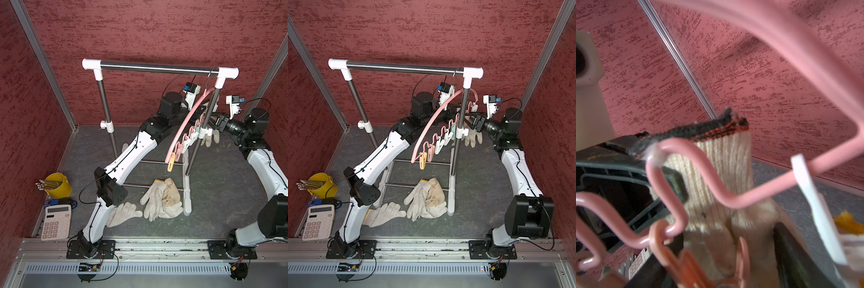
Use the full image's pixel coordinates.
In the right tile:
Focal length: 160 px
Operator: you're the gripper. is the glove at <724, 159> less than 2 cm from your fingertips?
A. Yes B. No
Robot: B
